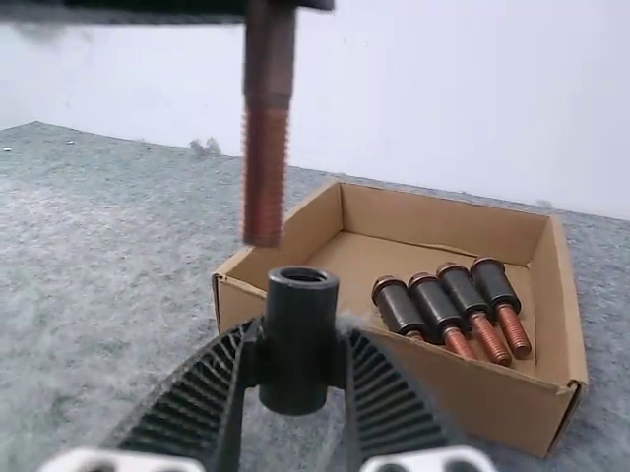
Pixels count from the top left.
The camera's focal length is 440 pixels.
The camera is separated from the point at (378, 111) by 54.8 centimeters.
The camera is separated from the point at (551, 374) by 23.1 centimeters.
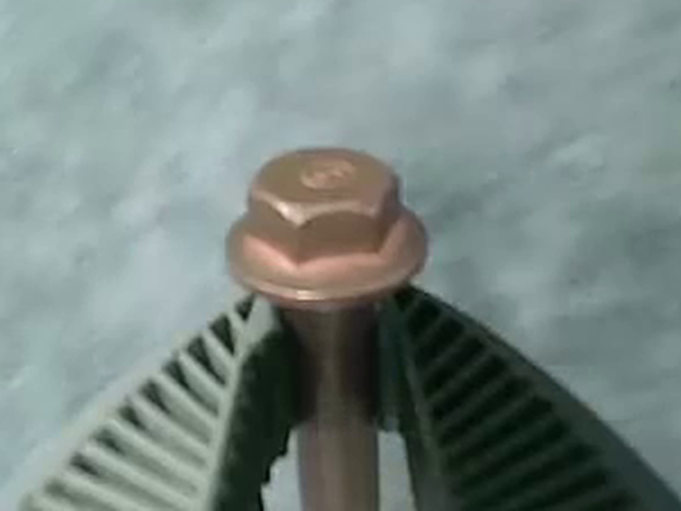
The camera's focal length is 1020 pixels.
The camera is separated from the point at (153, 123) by 16.7 centimeters.
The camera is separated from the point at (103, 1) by 17.0 centimeters.
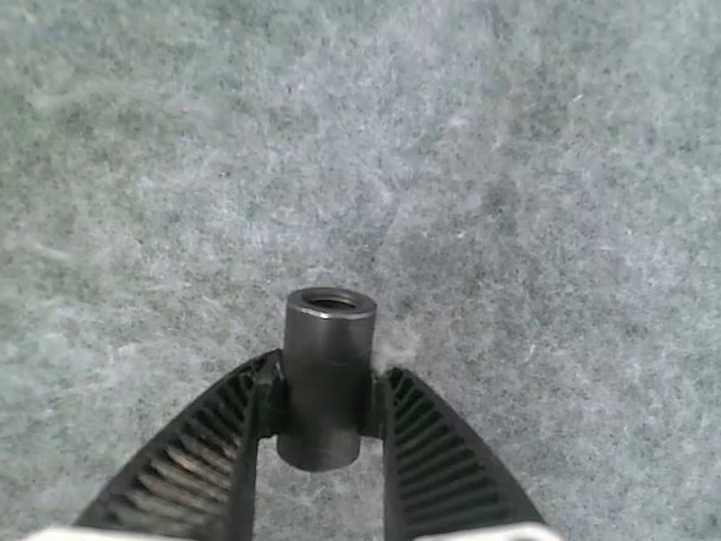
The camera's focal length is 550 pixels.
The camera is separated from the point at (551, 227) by 15.3 centimeters.
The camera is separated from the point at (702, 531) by 15.9 centimeters.
